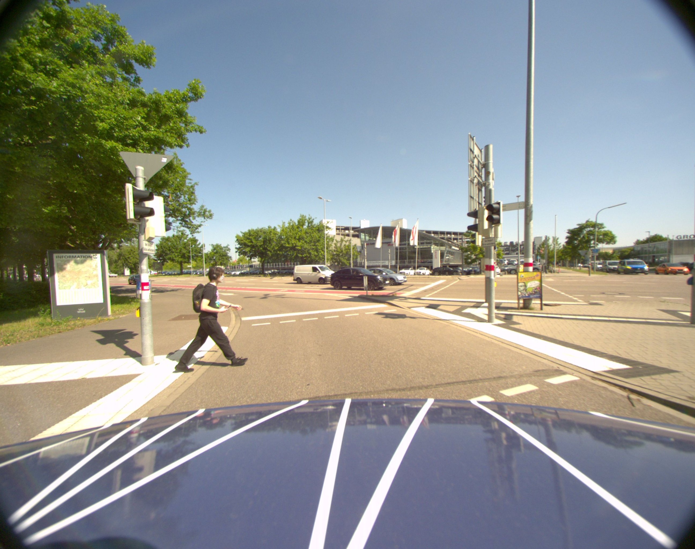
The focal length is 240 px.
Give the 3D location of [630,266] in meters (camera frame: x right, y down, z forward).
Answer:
(35.55, -1.35, 30.82)

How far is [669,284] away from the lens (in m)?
16.1

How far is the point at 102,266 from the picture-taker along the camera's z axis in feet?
27.9

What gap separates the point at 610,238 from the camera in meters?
34.4

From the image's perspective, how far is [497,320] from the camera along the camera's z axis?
295 inches

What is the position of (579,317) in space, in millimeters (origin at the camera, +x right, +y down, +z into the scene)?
(6874, 1201, 7283)

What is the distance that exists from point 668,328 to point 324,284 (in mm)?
20553

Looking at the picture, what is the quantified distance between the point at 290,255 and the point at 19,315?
39.3 m

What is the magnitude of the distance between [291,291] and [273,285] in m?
6.68

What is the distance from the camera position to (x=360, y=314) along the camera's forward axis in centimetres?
944

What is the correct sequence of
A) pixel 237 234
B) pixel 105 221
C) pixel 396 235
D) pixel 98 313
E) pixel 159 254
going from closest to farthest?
pixel 98 313
pixel 105 221
pixel 396 235
pixel 237 234
pixel 159 254

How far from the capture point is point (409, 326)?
7.21m

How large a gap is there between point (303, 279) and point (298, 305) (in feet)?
43.1

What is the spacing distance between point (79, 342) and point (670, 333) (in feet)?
45.1

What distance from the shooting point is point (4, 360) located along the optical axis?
480 cm

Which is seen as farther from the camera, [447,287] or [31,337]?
[447,287]

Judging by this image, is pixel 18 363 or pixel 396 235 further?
pixel 396 235

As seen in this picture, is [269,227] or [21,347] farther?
[269,227]

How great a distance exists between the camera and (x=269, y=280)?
32873 millimetres

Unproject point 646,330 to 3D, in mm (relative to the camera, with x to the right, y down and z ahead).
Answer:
(6921, 1247, 5671)

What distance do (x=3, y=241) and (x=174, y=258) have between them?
64140 millimetres

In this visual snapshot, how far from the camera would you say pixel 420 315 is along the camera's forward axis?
8.62 m

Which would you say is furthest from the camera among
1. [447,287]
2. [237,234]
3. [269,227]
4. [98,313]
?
[269,227]
